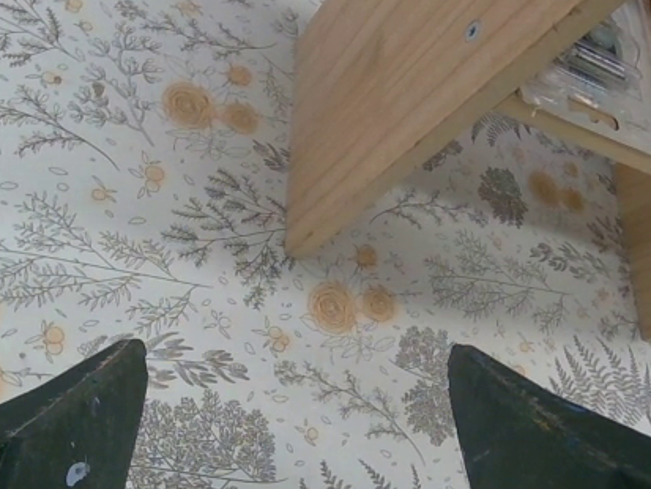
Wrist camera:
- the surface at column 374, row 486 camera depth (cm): 41.4
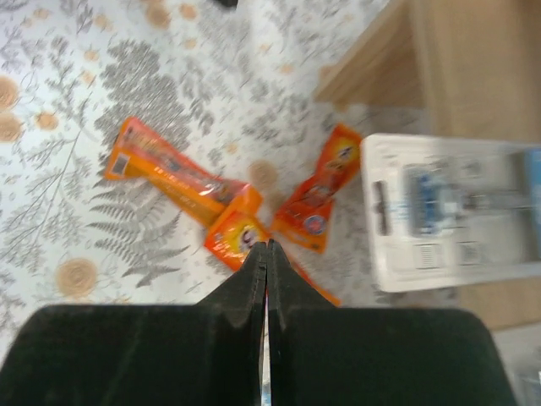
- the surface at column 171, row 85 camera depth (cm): 40.8
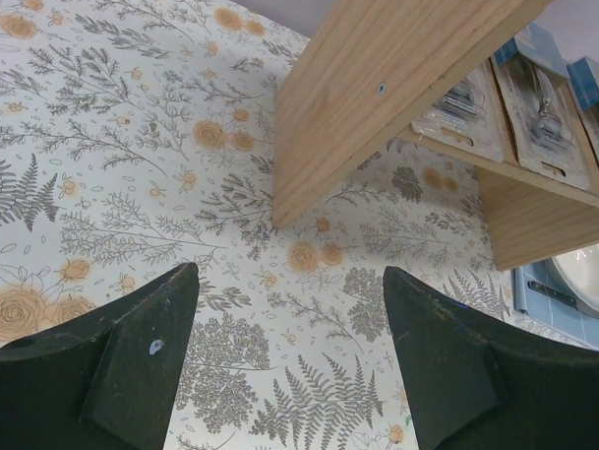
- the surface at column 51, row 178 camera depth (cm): 35.8
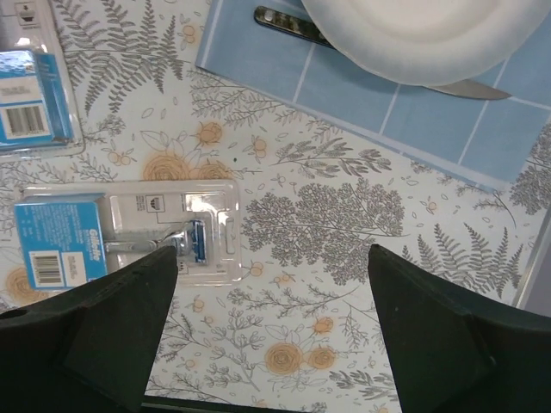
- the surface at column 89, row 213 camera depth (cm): 28.5
